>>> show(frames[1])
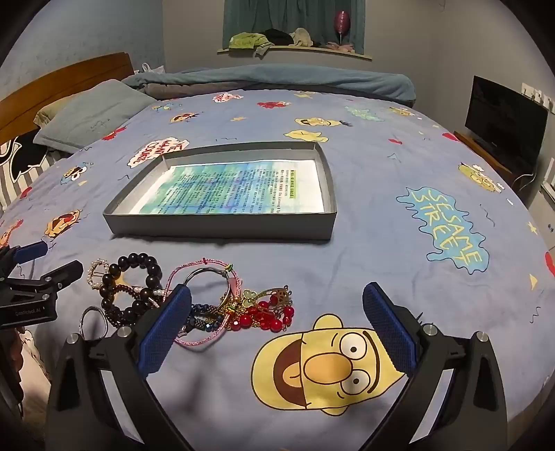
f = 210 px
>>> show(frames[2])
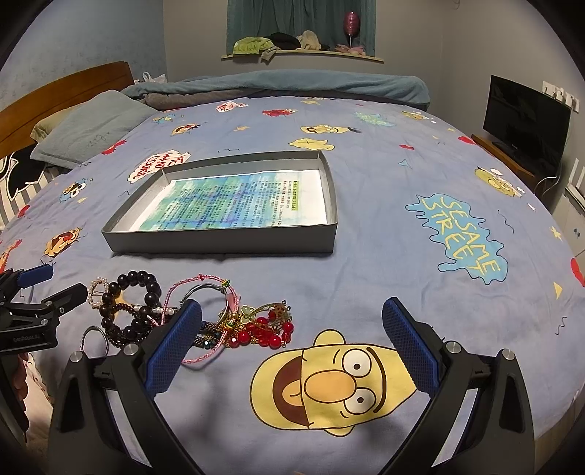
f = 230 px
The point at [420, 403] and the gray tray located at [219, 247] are 229 mm apart.
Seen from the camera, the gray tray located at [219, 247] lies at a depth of 218 mm.
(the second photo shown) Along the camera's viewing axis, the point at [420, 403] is 113 mm out.
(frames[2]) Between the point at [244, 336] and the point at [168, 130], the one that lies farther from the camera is the point at [168, 130].
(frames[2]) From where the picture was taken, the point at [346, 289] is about 184 mm away.
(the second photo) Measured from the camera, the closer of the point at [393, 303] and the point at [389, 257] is the point at [393, 303].
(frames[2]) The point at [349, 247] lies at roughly 224 mm from the camera.
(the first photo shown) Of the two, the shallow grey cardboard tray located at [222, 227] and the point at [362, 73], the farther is the point at [362, 73].
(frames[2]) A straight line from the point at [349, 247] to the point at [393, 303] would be 128 mm long.
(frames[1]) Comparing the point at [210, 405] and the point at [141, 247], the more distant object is the point at [141, 247].
